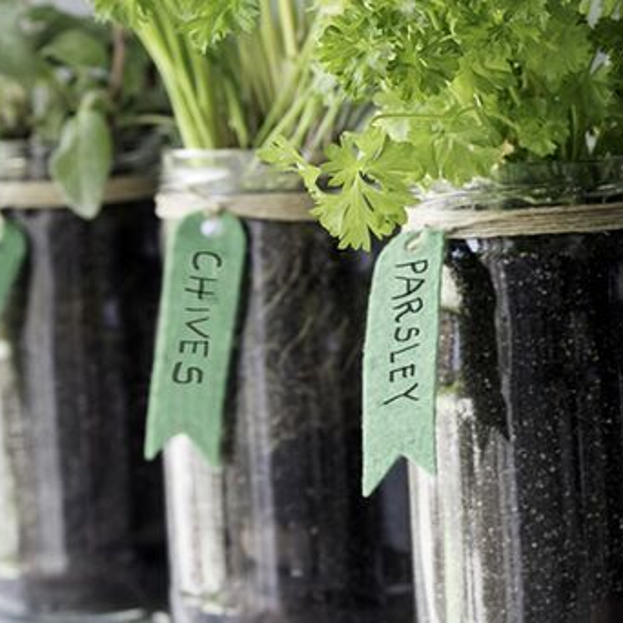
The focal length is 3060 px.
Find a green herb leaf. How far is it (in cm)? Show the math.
Position in the image: (84, 161)
Edges: (81, 215), (90, 106)
Span in pixels = √((90 − 81)² + (215 − 106)²) = 109 px
Actual span ≈ 3.9 cm
Depth = focal length × actual span ÷ span in pixels = 3060 × 3.9 ÷ 109 = 109.5 cm
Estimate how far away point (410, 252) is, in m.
0.91
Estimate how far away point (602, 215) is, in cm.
91.1
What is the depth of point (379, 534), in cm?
103.2
